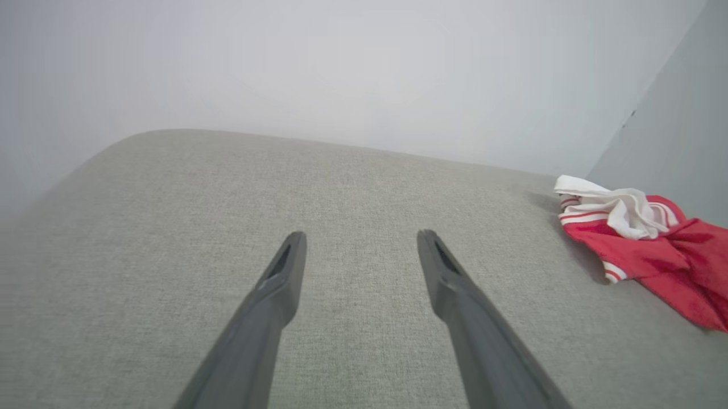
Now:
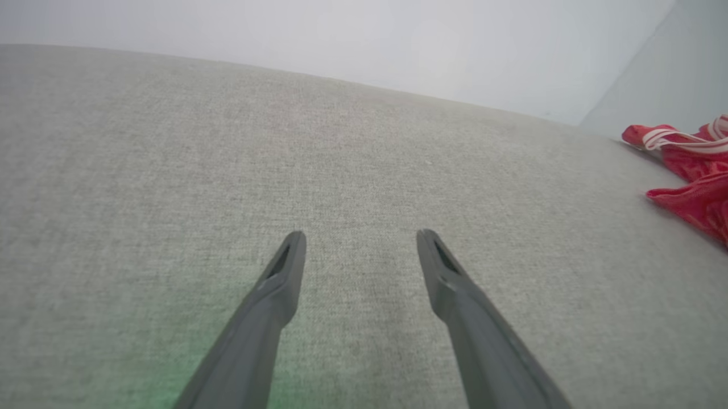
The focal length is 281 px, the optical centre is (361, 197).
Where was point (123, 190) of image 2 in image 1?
[307, 221]
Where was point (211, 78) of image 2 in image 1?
[323, 158]
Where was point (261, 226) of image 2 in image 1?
[375, 240]
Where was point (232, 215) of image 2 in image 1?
[360, 235]
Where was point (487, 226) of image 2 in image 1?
[493, 246]
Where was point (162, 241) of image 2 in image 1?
[333, 244]
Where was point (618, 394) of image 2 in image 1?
[564, 330]
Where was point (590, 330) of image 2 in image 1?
[550, 300]
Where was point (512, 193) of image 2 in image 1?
[510, 228]
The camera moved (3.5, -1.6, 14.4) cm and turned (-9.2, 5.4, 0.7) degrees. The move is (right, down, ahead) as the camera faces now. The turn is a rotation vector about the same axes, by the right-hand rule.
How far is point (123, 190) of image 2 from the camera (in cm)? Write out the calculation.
Match in image 1: (307, 221)
Lens distortion: small
Without the rotation = (307, 221) rotated by (9.2, -5.4, -0.7) degrees = (279, 177)
Disparity in x = 279 - 123 = 156 px
Pixels from centre = 279 - 361 = -82 px
Depth = (focal length * move right - pixels from centre * move ahead) / disparity = (281 * 3.5 - (-82) * 14.4) / 156 = (983.5 - (-1180.8)) / 156 = 2164.3 / 156 = 13.9 cm
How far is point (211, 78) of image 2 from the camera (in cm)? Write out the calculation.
Match in image 1: (323, 158)
Lens distortion: small
Without the rotation = (323, 158) rotated by (9.2, -5.4, -0.7) degrees = (293, 110)
Disparity in x = 293 - 211 = 82 px
Pixels from centre = 293 - 361 = -68 px
Depth = (focal length * move right - pixels from centre * move ahead) / disparity = (281 * 3.5 - (-68) * 14.4) / 82 = (983.5 - (-979.2)) / 82 = 1962.7 / 82 = 23.9 cm
